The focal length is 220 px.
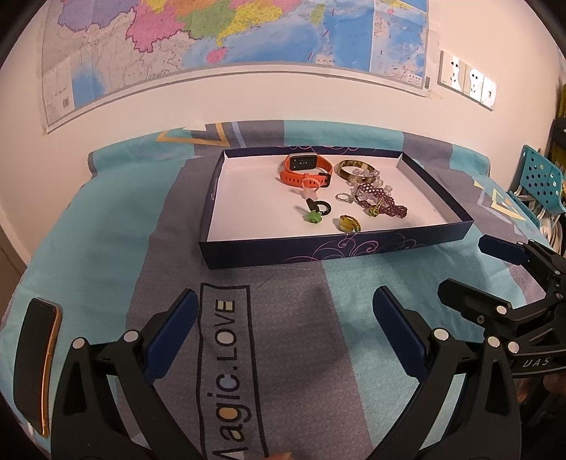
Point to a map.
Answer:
(230, 31)

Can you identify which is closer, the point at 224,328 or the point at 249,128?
the point at 224,328

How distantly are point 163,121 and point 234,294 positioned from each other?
36.5 cm

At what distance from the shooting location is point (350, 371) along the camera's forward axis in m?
0.116

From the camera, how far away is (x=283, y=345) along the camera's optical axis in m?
0.131

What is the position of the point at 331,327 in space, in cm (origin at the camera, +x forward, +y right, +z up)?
(14.1, 3.3, -7.1)

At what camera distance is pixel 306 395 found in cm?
10.5

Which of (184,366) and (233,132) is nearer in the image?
(184,366)

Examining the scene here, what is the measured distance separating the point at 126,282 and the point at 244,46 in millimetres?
380

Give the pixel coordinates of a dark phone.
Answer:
(36, 364)

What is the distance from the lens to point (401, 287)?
164mm

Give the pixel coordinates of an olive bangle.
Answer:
(353, 169)

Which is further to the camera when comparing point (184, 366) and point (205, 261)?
point (205, 261)

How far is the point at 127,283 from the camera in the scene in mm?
154

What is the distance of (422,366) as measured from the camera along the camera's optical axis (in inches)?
2.10

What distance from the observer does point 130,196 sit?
255 millimetres

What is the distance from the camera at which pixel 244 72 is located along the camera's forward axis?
30.0 cm

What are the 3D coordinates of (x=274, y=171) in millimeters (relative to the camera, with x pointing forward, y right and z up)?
(296, -15, 80)

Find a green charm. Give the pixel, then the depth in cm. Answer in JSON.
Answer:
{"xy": [312, 216], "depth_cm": 21.4}

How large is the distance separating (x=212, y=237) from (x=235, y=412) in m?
0.150

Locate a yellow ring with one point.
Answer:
(349,223)

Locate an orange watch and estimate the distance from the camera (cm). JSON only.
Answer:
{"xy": [306, 167], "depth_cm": 30.0}

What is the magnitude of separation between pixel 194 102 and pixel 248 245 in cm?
32.0
